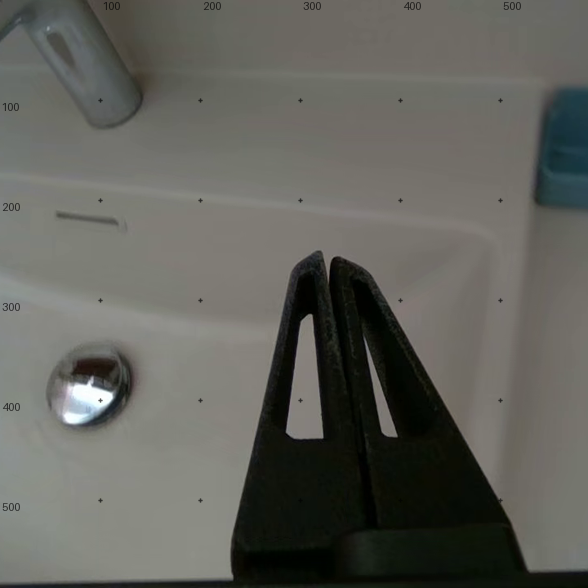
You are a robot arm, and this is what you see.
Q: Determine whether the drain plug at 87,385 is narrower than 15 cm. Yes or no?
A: yes
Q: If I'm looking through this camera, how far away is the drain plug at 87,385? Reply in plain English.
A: Its depth is about 42.1 cm.
